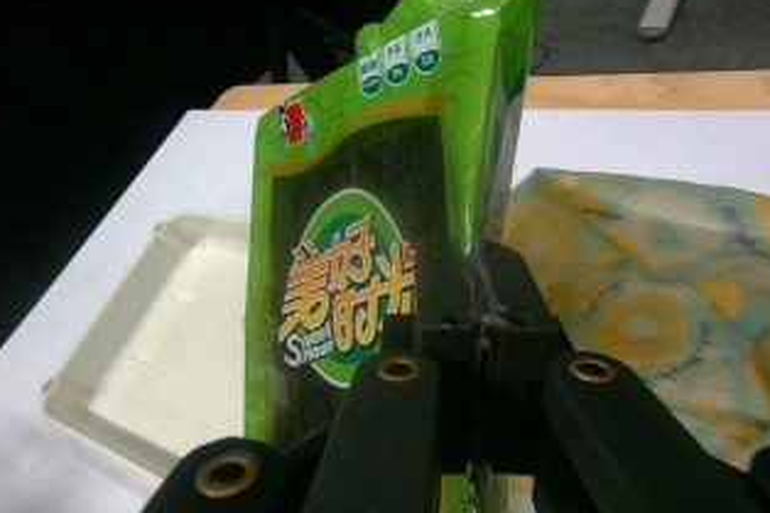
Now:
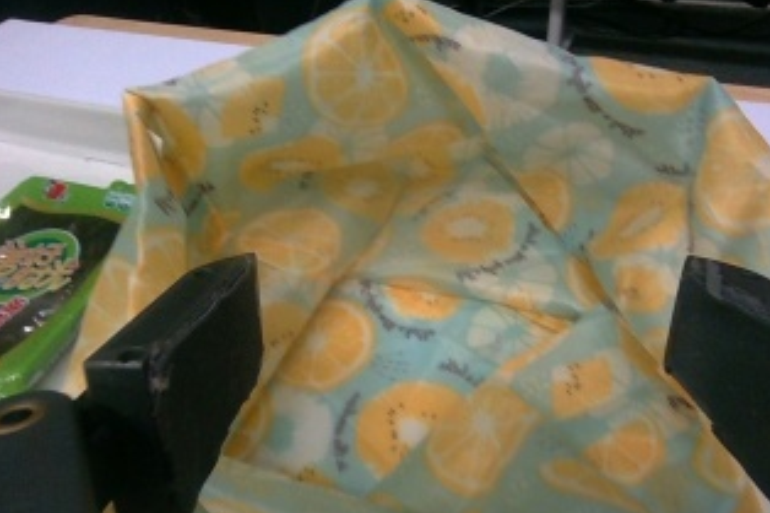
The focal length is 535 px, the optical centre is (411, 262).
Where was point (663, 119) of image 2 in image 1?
out of view
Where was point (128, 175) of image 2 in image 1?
hidden
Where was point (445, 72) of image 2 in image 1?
[608, 232]
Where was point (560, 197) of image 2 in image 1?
[731, 299]
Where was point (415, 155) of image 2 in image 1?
[584, 277]
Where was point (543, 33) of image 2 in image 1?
out of view
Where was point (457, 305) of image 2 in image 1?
hidden
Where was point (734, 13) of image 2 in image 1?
out of view
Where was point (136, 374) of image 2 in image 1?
on the gripper
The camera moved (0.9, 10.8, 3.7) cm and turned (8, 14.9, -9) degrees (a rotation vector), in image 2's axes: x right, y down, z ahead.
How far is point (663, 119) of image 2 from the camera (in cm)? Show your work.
In image 1: out of view, so can't triangulate
Depth by eye ≈ 20.5 cm
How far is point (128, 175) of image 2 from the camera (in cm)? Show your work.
In image 1: hidden, so can't triangulate
Depth by eye ≈ 35.9 cm
